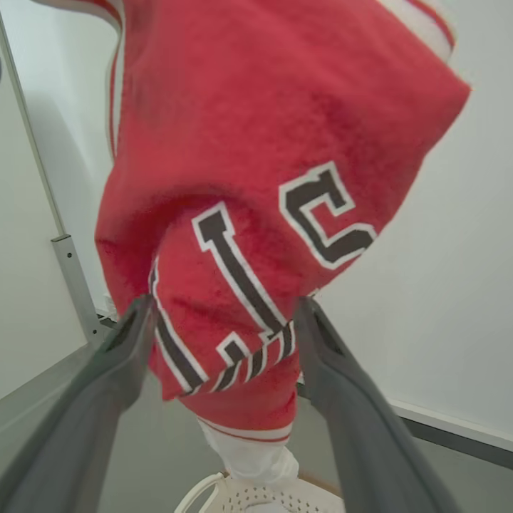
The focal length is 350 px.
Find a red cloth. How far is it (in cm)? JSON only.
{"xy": [292, 100], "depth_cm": 9.4}
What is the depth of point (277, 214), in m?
0.101
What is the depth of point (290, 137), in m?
0.097
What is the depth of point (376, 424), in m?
0.067
